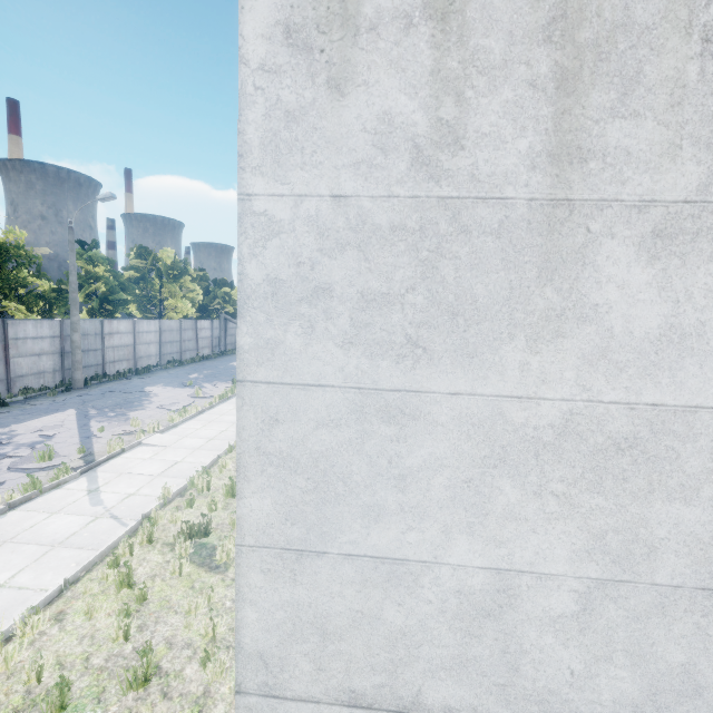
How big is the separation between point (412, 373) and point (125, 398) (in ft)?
64.2

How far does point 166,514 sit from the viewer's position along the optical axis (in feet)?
25.8

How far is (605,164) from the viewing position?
2.37 m

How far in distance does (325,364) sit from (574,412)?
5.97 ft

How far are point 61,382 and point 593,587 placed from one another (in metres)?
24.9

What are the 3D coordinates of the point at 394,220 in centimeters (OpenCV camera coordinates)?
(27, -96, 251)

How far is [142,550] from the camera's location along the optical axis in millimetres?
6637

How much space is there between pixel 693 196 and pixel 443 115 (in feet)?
5.67

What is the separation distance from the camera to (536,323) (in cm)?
251

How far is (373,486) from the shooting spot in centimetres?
272

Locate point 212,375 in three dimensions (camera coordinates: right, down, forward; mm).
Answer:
(-10199, 1378, 25203)

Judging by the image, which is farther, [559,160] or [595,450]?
[595,450]

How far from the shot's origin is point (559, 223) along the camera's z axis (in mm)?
2428

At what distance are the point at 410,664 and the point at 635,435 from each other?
2.48m

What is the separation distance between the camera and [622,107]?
2326 mm

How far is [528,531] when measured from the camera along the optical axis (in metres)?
2.66

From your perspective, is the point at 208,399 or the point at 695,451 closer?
the point at 695,451

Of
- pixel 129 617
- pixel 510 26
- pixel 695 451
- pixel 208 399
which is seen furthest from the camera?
pixel 208 399

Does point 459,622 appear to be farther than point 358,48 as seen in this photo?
Yes

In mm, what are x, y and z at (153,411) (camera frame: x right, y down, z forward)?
(-8987, 2438, 15758)

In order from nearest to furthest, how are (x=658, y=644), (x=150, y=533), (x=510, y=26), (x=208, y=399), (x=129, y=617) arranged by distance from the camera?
(x=510, y=26)
(x=658, y=644)
(x=129, y=617)
(x=150, y=533)
(x=208, y=399)

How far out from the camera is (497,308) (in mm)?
2518

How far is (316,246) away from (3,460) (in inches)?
512
